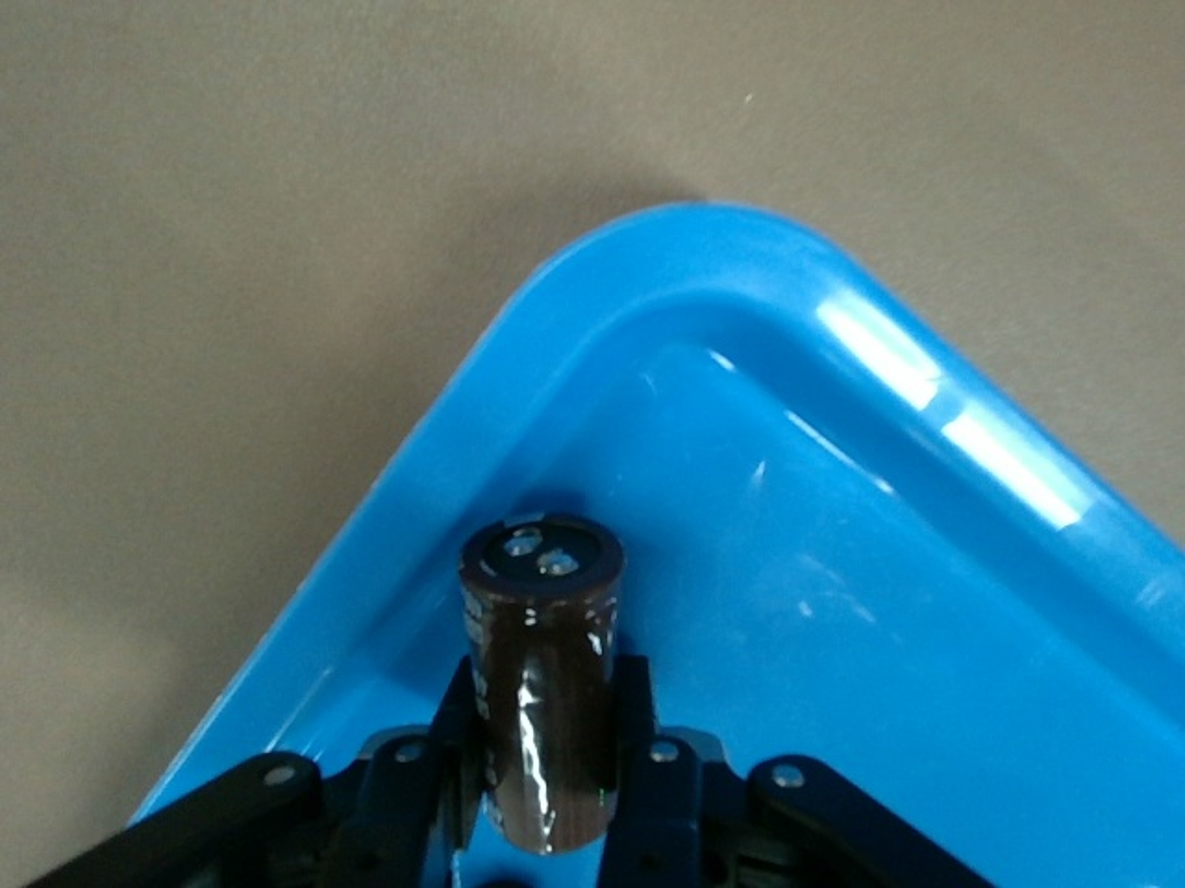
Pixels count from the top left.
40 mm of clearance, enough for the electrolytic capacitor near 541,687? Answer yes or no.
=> yes
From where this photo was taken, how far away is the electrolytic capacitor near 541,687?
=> 0.119 m
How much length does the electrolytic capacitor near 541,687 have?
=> 0.063 m
